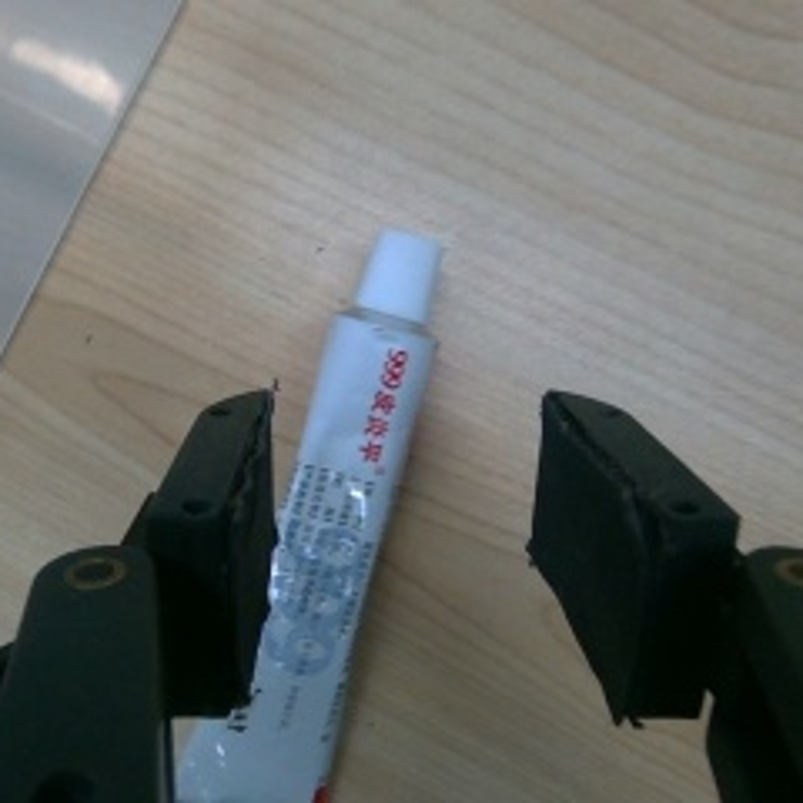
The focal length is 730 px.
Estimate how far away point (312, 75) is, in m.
0.156
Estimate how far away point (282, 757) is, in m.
0.147
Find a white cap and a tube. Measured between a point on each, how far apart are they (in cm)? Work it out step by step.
White cap: at (403, 272), depth ≈ 14.4 cm
Tube: at (332, 553), depth ≈ 14.3 cm
Offset across the image ≈ 5.7 cm
Depth offset = 14.4 − 14.3 = 0.1 cm
Straight-line distance = √(offset across the image² + depth offset²) = √(5.7² + 0.1²) = 5.7 cm
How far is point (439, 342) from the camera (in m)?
0.156
